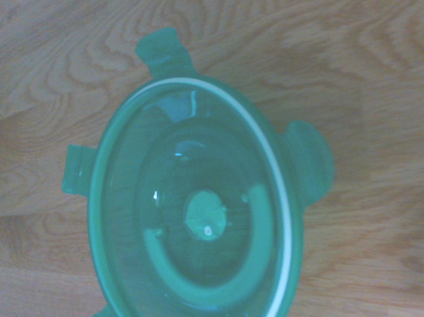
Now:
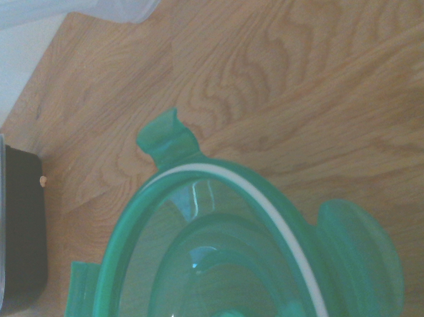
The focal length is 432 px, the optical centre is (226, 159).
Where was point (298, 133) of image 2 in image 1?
[210, 70]
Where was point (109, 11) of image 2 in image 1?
out of view
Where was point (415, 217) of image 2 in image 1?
[276, 128]
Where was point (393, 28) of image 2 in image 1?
[276, 6]
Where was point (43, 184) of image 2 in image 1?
out of view
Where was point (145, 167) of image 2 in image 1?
[78, 86]
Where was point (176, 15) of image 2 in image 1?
out of view
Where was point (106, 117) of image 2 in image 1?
[34, 38]
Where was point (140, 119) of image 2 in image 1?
[73, 44]
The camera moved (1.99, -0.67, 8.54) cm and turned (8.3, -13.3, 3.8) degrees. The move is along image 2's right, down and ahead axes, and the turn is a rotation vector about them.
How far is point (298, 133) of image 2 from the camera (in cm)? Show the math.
In image 1: (210, 70)
Lens distortion: small
Without the rotation = (210, 70) rotated by (-8.3, 13.3, -3.8) degrees = (307, 131)
Shift in x = 307 - 298 = 9 px, too small to triangulate
Depth ≈ 20.1 cm
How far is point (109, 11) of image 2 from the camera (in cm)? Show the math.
In image 1: out of view, so can't triangulate
Depth ≈ 32.8 cm
